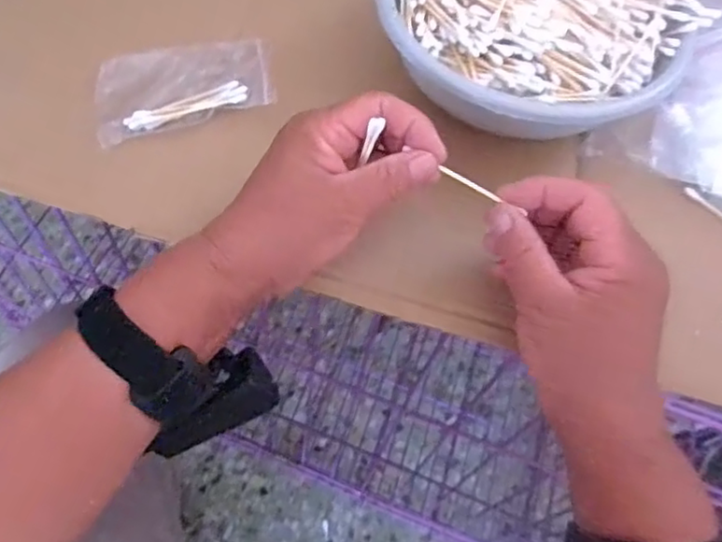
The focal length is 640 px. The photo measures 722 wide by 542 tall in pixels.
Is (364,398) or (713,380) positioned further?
(364,398)

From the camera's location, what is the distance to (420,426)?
3.005 ft

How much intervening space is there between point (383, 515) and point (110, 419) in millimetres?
640

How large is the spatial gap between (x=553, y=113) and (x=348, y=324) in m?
0.642

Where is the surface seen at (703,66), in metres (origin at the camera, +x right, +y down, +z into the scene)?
(0.224, -0.136, 0.427)

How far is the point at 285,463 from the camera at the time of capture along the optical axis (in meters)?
0.884

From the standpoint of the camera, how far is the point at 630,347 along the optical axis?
30.0 centimetres

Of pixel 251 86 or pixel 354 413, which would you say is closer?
pixel 251 86

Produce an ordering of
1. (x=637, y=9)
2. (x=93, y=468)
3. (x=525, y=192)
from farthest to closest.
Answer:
1. (x=637, y=9)
2. (x=525, y=192)
3. (x=93, y=468)

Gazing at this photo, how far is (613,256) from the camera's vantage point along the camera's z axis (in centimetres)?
30.1

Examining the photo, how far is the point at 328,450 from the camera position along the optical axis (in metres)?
0.894

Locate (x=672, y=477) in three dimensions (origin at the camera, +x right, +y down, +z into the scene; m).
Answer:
(0.129, 0.085, 0.295)

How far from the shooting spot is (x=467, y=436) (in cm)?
91.6

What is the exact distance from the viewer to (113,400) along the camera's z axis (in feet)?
0.979

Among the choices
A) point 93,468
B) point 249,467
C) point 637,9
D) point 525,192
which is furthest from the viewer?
point 249,467

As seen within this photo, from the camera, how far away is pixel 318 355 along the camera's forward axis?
3.086 ft

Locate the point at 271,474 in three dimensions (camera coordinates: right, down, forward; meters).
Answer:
(-0.123, 0.265, 0.877)

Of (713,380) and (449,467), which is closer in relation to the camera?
(713,380)

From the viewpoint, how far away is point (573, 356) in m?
0.304

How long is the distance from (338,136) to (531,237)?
0.106 metres

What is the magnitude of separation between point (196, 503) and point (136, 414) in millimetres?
590

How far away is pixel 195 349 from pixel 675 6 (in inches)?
13.55

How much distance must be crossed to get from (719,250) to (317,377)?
1.990 feet
